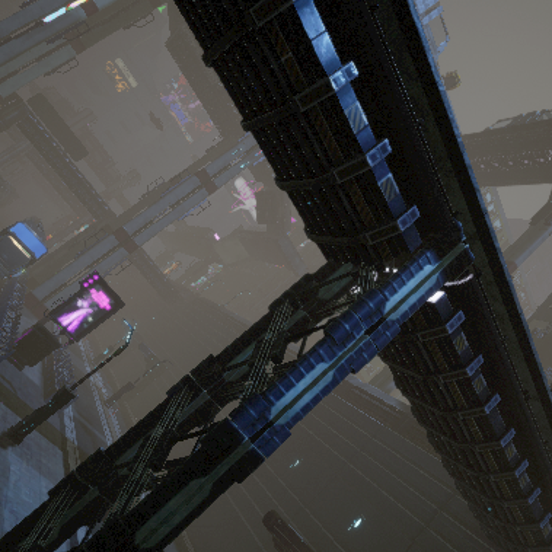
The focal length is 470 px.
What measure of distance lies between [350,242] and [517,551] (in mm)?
12923

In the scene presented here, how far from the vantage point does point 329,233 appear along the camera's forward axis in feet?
33.1

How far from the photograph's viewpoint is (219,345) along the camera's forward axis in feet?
145

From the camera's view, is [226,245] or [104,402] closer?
[104,402]

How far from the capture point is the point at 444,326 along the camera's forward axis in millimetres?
9626

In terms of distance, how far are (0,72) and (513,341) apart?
51.2 m

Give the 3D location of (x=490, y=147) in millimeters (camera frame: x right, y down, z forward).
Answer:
(20839, -12130, 45556)

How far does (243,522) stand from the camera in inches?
933

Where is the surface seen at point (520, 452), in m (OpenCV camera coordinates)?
(6.80, 4.87, 11.81)

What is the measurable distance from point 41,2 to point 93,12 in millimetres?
3483

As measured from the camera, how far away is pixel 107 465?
374 inches

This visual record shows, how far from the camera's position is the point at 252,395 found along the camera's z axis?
320 inches

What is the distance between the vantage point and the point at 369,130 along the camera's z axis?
8405 mm

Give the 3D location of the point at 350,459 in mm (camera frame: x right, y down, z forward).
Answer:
(3977, 9779, 23386)

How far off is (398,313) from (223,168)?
39.0 m

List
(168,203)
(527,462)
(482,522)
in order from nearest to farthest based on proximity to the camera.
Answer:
1. (527,462)
2. (482,522)
3. (168,203)

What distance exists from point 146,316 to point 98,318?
4133cm

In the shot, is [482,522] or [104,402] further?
[104,402]

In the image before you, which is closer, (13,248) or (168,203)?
(13,248)

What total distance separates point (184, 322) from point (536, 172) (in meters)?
39.7

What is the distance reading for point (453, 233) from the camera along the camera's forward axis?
942 centimetres

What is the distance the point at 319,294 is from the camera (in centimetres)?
1154

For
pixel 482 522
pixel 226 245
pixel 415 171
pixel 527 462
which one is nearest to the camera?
pixel 415 171
